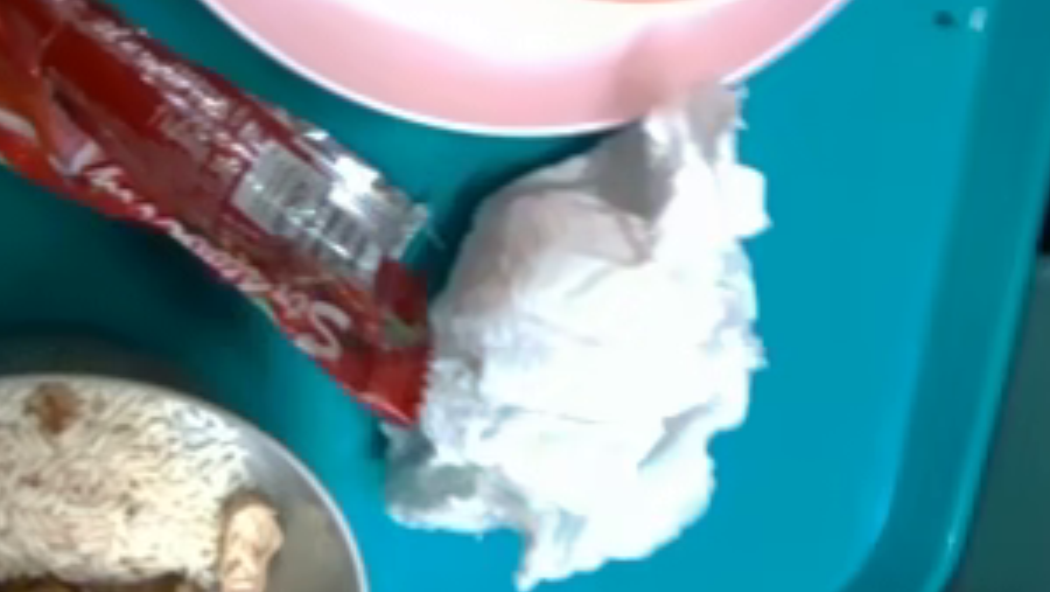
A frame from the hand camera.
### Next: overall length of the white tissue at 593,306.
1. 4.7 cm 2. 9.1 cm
2

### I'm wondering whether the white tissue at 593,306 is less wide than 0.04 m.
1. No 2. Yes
1

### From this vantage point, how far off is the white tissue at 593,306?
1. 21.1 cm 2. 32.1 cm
1

